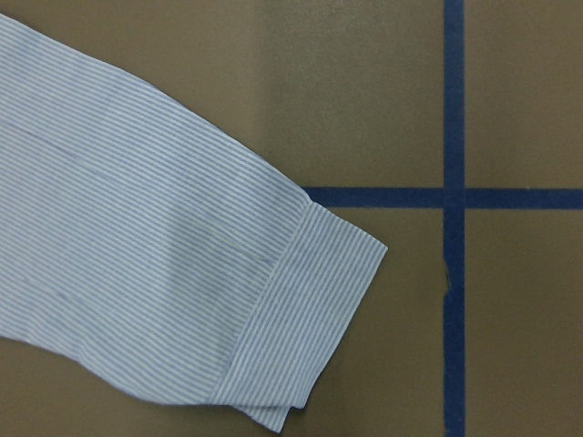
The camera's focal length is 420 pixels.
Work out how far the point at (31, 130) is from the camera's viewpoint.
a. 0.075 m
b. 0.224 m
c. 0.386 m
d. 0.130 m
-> b
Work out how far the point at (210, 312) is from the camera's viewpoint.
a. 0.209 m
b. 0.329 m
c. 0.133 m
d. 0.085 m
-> a
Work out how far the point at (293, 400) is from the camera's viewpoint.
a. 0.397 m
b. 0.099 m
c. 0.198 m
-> c
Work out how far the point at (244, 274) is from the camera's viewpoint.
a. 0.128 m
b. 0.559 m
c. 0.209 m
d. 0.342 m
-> c
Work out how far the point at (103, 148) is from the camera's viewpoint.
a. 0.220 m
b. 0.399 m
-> a
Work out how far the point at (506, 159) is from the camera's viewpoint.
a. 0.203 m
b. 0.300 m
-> a
